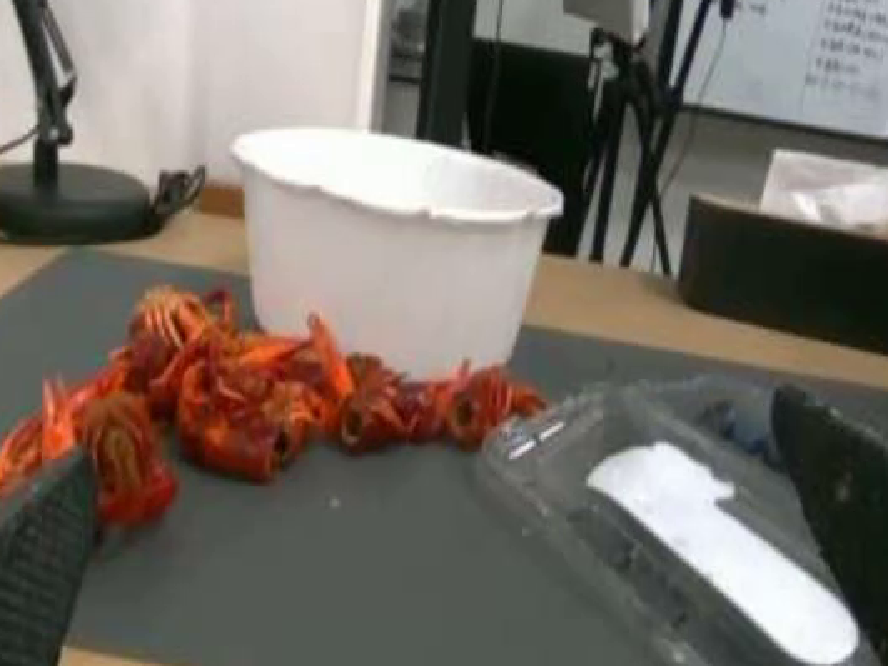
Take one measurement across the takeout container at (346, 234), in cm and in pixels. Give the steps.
Actual size ~ 18.2 cm
Edges: (245, 204), (528, 290)
Apparent size = sqrt((528 - 245)**2 + (290 - 204)**2) = 296 px
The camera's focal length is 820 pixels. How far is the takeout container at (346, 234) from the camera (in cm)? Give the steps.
Distance from the camera = focal length * actual size / apparent size = 820 * 18.2 / 296 = 50.4 cm
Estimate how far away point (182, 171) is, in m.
0.80
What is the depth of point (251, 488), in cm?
38.7
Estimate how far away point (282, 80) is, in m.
0.79
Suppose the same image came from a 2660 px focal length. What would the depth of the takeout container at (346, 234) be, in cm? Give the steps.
Distance from the camera = focal length * actual size / apparent size = 2660 * 18.2 / 296 = 163.6 cm
